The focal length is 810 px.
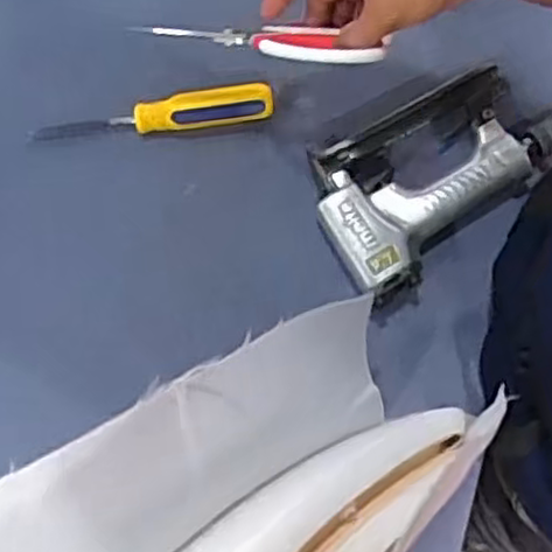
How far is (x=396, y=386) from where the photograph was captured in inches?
25.50

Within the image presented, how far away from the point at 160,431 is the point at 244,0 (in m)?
0.480

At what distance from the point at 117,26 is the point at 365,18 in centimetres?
31.8

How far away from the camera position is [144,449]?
36.3 cm

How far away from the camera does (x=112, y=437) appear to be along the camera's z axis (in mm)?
346

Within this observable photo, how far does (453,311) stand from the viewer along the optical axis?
25.93 inches

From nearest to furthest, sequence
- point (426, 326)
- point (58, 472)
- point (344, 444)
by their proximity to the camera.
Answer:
point (58, 472), point (344, 444), point (426, 326)

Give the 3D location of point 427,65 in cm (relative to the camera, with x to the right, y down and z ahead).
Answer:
(12.6, -17.5, 65.6)

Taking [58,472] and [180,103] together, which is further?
[180,103]

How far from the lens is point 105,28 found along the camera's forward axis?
2.435 ft

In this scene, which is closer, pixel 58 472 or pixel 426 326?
pixel 58 472

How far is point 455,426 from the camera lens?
0.521 meters

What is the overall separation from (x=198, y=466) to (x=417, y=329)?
0.305 metres

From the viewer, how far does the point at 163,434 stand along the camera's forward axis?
373 millimetres

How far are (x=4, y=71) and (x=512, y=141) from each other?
460mm

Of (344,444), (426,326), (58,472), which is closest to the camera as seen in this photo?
(58,472)

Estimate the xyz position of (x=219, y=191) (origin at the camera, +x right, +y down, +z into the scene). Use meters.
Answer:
(-0.057, -0.088, 0.842)

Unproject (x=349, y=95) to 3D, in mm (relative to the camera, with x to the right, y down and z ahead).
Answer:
(62, -152, 667)

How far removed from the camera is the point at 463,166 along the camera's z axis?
25.82 inches

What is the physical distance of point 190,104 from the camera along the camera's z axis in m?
0.659

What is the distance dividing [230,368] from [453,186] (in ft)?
0.987

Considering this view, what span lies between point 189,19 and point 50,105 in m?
0.154
